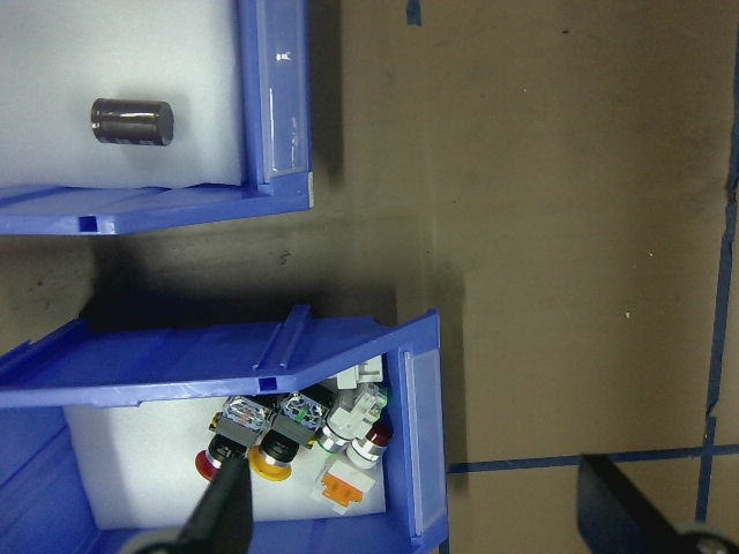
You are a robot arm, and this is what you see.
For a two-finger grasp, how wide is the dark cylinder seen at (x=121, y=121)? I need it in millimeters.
It measures about 28 millimetres.
